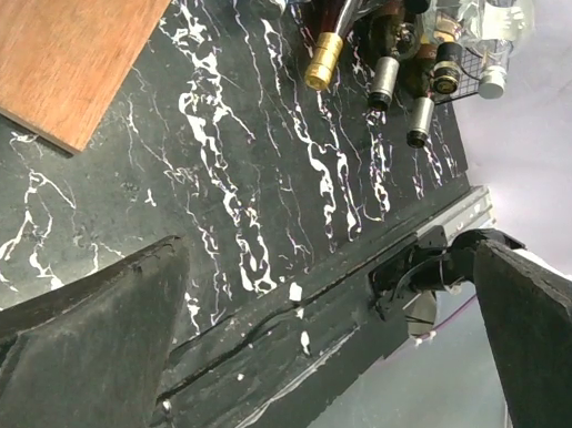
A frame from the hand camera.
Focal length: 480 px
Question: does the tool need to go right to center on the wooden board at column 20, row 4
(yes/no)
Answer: No

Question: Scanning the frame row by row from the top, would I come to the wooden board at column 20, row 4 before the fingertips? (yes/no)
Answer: Yes

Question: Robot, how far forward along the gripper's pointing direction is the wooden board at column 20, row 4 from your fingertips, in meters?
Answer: 0.240 m

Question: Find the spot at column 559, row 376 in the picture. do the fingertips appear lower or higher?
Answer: Higher

